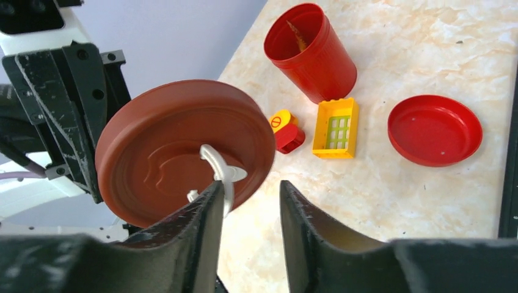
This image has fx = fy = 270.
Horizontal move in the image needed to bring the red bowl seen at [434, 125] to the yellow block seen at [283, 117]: left.
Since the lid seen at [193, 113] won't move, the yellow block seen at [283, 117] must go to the left in the image to meet it.
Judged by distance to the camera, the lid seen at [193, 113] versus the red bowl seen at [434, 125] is closer.
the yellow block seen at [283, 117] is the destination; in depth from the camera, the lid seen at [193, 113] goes farther
